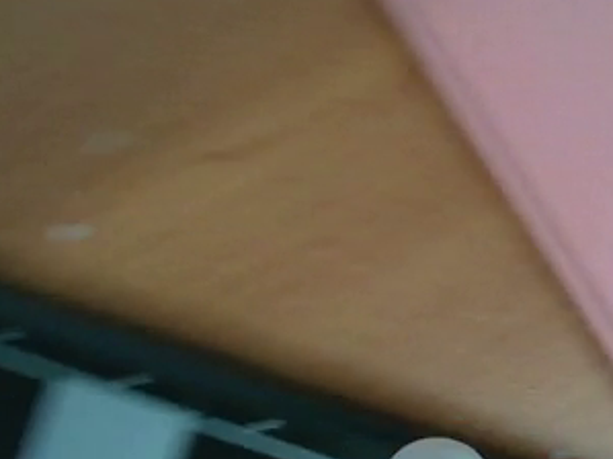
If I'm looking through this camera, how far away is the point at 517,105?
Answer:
Somewhere near 20.3 cm.
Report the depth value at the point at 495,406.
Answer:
Close to 20.8 cm.
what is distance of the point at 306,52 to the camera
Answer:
That's 20.8 cm.
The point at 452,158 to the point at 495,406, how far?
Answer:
That's roughly 6.7 cm.
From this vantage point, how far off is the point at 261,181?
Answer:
About 21.0 cm.
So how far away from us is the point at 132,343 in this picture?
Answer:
Estimated at 19.8 cm.
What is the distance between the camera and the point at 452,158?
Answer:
It's about 20.6 cm away.
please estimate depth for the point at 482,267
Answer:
Maybe 20.7 cm.
